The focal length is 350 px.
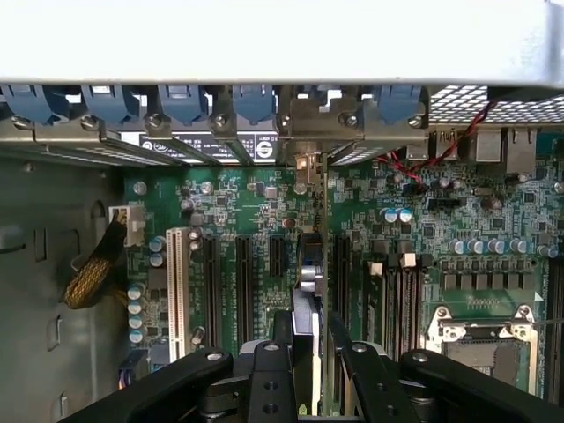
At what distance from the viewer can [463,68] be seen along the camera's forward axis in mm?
67

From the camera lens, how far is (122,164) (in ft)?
0.639

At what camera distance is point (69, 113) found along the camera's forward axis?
0.336 feet

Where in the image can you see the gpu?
(307,295)

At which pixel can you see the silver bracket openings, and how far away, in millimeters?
(308, 123), 109 millimeters

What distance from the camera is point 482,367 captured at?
22.8cm

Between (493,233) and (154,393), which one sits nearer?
(154,393)

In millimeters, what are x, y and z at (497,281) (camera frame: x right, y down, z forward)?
(137, 42, 218)

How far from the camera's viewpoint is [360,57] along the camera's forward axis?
66 mm

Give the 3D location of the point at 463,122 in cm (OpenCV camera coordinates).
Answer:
(9.8, -5.0, 18.5)

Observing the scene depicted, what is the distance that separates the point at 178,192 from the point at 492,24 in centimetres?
18.6

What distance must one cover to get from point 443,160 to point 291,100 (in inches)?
5.83

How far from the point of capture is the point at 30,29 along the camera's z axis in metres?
0.064

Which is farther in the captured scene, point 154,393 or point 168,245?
point 168,245

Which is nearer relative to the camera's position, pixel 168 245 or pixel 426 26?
pixel 426 26

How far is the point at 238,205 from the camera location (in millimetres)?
219

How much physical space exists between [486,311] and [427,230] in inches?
2.69

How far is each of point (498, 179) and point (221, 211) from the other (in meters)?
0.179

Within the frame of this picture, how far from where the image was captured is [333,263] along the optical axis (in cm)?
22.0
